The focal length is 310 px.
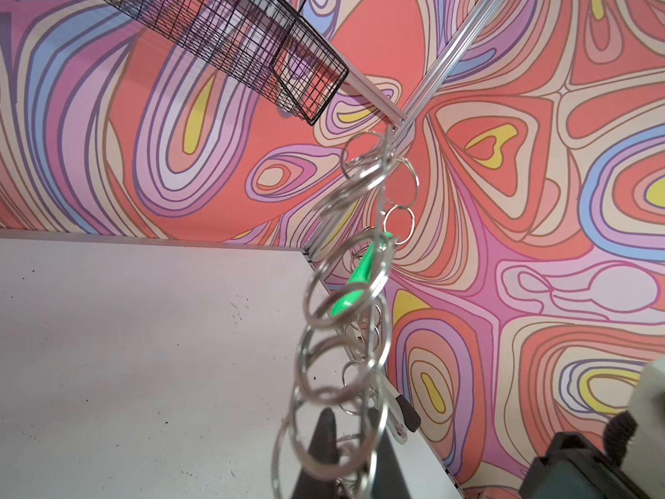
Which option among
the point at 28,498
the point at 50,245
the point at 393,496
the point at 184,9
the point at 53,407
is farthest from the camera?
the point at 50,245

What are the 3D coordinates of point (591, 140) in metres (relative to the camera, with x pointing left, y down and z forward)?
(-0.498, -0.196, 0.571)

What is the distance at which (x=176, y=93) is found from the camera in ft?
1.673

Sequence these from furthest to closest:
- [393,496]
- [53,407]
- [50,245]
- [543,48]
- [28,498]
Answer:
1. [543,48]
2. [50,245]
3. [53,407]
4. [28,498]
5. [393,496]

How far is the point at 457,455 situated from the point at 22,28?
1006 mm

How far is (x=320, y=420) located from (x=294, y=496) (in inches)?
1.20

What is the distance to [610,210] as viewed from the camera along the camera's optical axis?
1.800 ft

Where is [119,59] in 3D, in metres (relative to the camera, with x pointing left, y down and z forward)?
(0.292, -0.244, 0.443)

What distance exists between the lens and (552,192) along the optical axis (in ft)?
1.990

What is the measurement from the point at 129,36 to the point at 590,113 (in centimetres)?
78.4

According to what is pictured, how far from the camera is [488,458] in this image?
0.665 meters

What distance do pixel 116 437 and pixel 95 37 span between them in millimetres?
466

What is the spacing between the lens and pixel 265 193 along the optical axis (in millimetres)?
756

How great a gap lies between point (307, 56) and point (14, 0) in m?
0.374

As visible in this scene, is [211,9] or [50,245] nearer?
[211,9]

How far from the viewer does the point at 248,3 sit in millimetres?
466

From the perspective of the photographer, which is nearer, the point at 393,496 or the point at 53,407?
the point at 393,496

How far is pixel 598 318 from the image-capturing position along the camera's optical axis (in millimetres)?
553

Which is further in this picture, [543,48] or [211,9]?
[543,48]

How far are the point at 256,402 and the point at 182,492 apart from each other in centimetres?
15.0

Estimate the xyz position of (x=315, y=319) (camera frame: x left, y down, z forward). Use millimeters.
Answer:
(4, 17, 79)

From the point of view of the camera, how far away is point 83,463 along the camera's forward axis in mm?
345

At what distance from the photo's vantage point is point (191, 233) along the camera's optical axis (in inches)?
27.86
